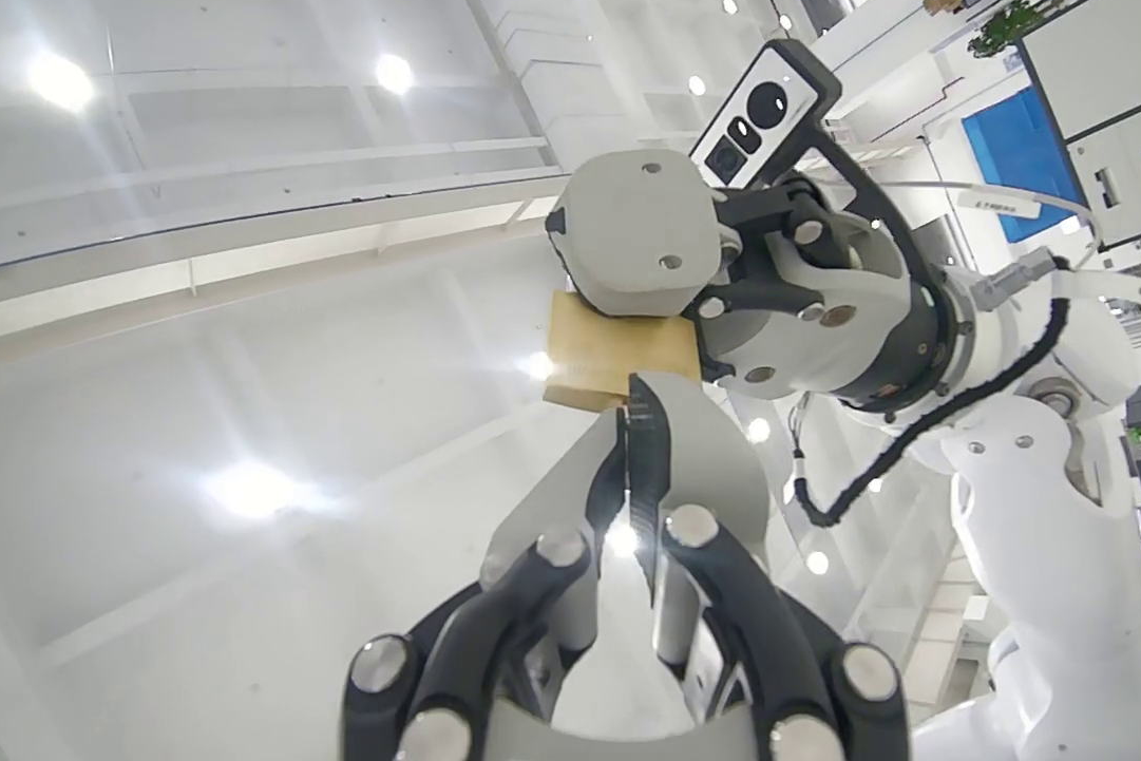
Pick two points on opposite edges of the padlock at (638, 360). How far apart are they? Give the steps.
Real size ≈ 4.4 cm
Edges: (547, 347), (700, 369)
Size in the image = sqrt((700 - 547)^2 + (369 - 347)^2) = 155 px
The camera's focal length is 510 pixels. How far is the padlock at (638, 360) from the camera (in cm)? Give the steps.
Distance from the camera = focal length * real size / size in the image = 510 * 4.4 / 155 = 14.5 cm
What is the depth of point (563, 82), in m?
3.511
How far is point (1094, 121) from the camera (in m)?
1.332
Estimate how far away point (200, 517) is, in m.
1.944
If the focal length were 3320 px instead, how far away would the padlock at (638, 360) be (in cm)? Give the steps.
Distance from the camera = focal length * real size / size in the image = 3320 * 4.4 / 155 = 94.2 cm
